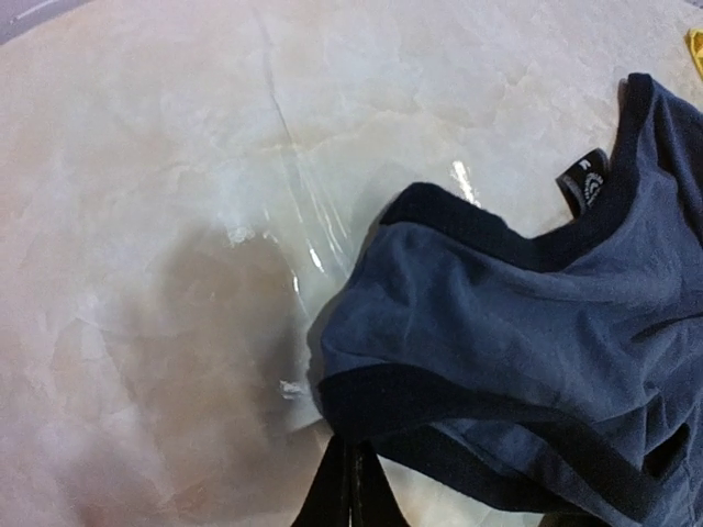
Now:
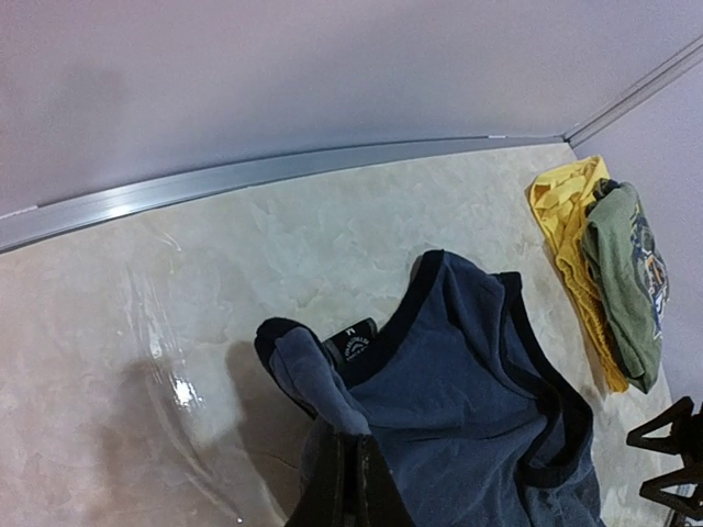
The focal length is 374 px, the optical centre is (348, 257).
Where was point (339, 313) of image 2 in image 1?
[554, 101]
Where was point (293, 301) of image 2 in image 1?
[501, 74]
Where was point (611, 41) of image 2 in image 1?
out of view
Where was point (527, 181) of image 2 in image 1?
[682, 29]
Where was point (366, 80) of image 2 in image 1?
out of view
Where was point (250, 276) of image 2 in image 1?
[441, 33]
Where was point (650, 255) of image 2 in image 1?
out of view
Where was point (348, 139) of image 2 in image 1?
out of view
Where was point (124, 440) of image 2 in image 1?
[243, 281]
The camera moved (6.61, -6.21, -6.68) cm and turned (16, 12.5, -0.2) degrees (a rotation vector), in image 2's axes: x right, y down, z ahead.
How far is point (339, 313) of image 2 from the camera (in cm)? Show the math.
Match in image 1: (554, 101)
Lens distortion: too large to triangulate
Depth by eye ≈ 24.2 cm
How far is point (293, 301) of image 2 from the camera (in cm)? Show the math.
Match in image 1: (501, 74)
Lens distortion: too large to triangulate
Depth by eye ≈ 23.0 cm
